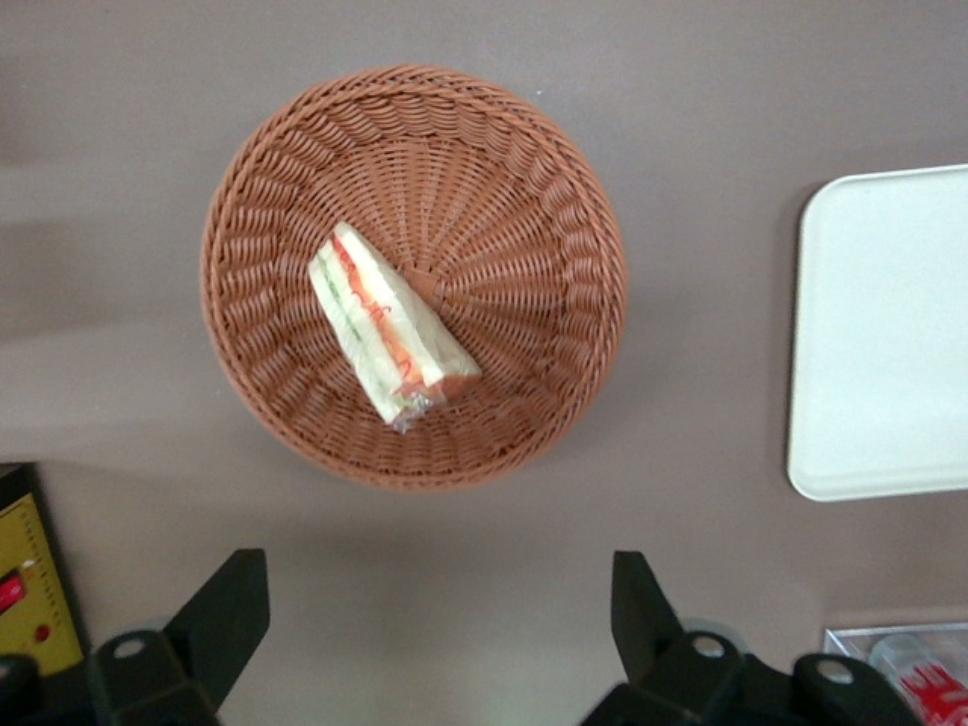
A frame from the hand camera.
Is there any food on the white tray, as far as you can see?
No, it looks empty

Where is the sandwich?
The sandwich is in the round woven basket.

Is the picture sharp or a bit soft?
A bit soft

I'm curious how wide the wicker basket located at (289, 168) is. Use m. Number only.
0.288

